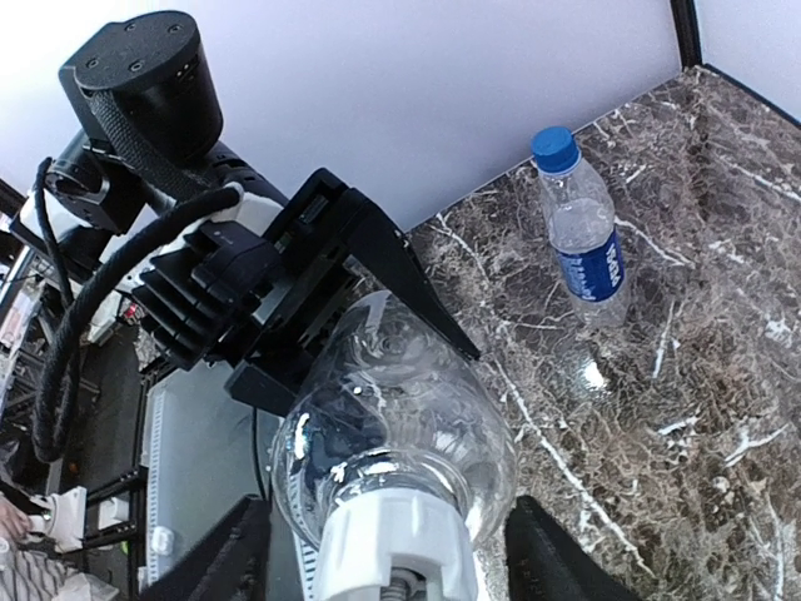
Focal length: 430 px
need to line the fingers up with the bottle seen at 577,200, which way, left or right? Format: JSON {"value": "right"}
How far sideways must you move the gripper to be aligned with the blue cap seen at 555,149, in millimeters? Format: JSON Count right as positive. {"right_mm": 106}
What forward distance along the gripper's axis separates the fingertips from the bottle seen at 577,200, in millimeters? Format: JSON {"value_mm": 213}
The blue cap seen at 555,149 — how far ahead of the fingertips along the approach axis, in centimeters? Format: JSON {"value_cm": 20.5}
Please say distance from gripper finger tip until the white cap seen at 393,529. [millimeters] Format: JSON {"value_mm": 27}
